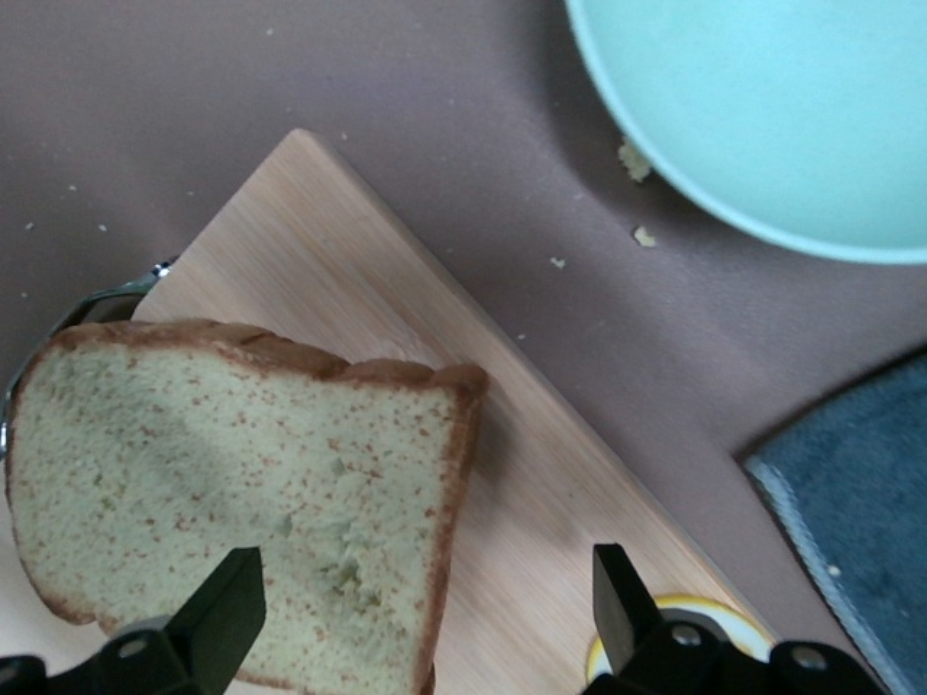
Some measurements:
If the plate at pixel (777,112) were slid straight up to the top edge of the photo, would it still be in the left half? -> No.
Would a rightward sideways sweep of the gripper, in the camera's view, be the direction that could clip the slice at pixel (171,445)? -> No.
